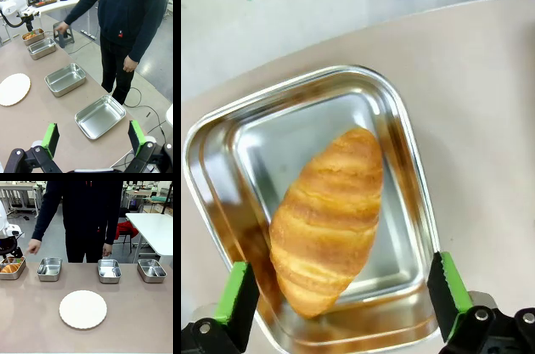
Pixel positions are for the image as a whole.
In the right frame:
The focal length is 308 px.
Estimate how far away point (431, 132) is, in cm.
19.2
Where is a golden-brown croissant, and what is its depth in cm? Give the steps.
Pixel: (328, 217)
Edge pixels: (285, 196), (373, 245)
Apparent size = √((373 − 285)² + (245 − 196)²) = 101 px
Real size ≈ 6.2 cm
Distance from the camera = focal length × real size ÷ apparent size = 308 × 6.2 ÷ 101 = 18.9 cm
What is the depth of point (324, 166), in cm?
17.8
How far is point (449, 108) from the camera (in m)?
0.185
